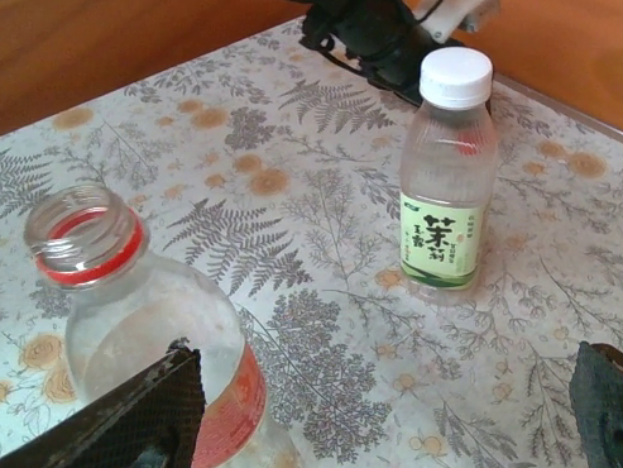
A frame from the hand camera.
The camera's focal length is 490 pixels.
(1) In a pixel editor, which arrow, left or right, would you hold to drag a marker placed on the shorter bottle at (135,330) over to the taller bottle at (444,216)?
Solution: right
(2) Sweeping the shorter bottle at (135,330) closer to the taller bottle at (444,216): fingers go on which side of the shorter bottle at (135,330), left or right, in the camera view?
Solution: left
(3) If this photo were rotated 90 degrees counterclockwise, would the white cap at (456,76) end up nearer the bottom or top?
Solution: top
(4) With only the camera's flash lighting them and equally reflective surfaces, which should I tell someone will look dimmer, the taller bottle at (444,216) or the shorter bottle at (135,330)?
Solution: the taller bottle
